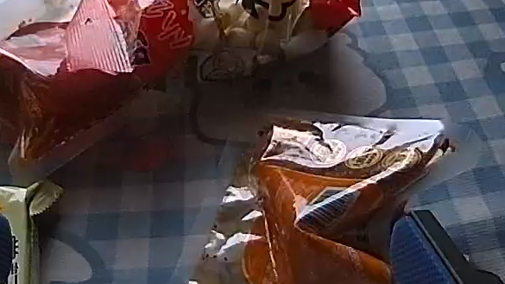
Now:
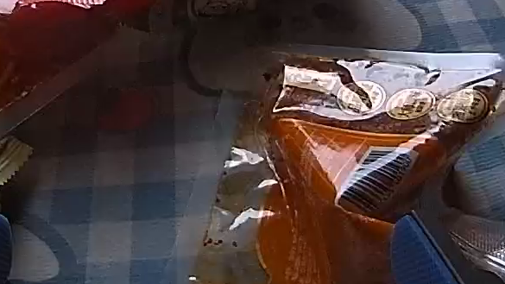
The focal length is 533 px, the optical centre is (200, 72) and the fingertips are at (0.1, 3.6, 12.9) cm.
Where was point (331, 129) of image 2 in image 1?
[302, 174]
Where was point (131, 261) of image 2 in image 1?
[148, 268]
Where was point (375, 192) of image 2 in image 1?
[326, 219]
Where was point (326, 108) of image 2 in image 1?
[301, 158]
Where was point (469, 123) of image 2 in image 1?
[407, 172]
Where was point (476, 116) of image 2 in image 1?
[412, 167]
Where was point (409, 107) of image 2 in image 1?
[362, 159]
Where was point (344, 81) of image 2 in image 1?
[316, 138]
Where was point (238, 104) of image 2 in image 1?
[236, 153]
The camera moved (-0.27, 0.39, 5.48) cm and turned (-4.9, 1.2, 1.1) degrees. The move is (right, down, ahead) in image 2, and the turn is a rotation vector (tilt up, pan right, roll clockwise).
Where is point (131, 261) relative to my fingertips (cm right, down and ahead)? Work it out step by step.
In image 1: (148, 268)
Lens distortion: too large to triangulate
Depth by eye ≈ 15.8 cm
Right of the camera ≈ -2.1 cm
Down from the camera ≈ 5.9 cm
From the fingertips = (right, down, depth) - fingertips = (-2.1, 5.9, 15.8) - (0.1, 3.6, 12.9) = (-2.2, 2.3, 2.9) cm
Between the fingers? no
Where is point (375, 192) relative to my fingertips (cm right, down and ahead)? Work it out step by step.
In image 1: (326, 219)
Lens distortion: large, but it mostly cancels out here
With the camera's turn undone = (326, 219) rotated by (4.9, -1.2, -1.1) degrees = (314, 168)
Disparity in x = 314 - 375 = -61 px
Pixels from centre = 314 - 200 = 114 px
Depth = (focal length · move right - pixels from centre · move ahead) / disparity = (533 · (-0.27) - 114 · 5.48) / (-61) = (-143.91 - 624.72) / (-61) = -768.63 / (-61) = 12.6 cm
Right of the camera ≈ 4.4 cm
Down from the camera ≈ 3.0 cm
From the fingertips = (right, down, depth) - fingertips = (4.4, 3.0, 12.6) - (0.1, 3.6, 12.9) = (4.3, -0.6, -0.3) cm
Between the fingers? maybe
